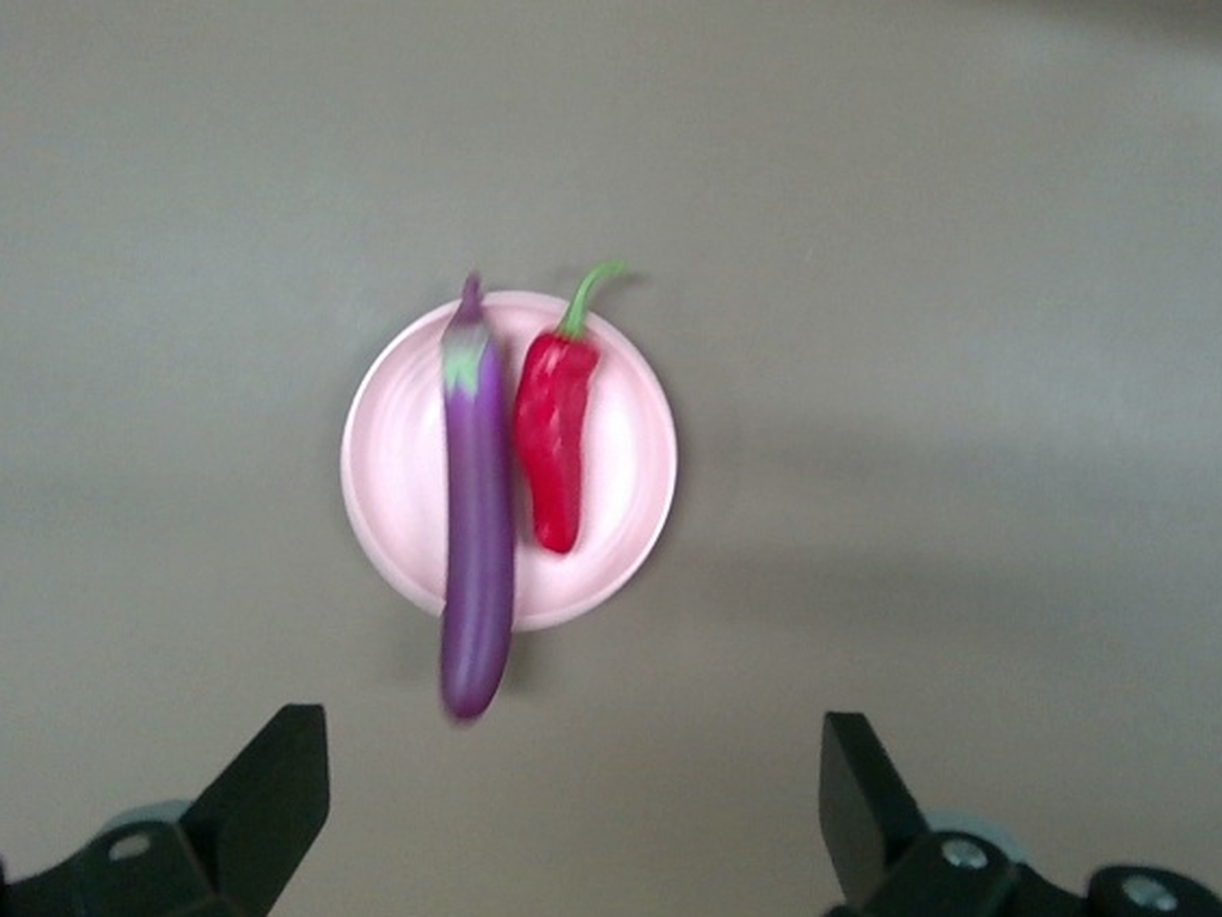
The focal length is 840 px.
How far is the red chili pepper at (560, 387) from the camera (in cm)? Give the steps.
True size: about 14.9 cm
Edges: (535, 535), (578, 288)
Apparent size = sqrt((578 - 535)^2 + (535 - 288)^2) = 251 px
Distance from the camera = focal length * true size / apparent size = 840 * 14.9 / 251 = 49.9 cm
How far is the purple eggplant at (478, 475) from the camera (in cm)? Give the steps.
True size: about 24.9 cm
Edges: (477, 716), (480, 280)
Apparent size = sqrt((480 - 477)^2 + (716 - 280)^2) = 436 px
Distance from the camera = focal length * true size / apparent size = 840 * 24.9 / 436 = 48.0 cm
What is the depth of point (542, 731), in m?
0.536
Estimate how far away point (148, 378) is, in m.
0.519
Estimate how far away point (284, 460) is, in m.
0.524
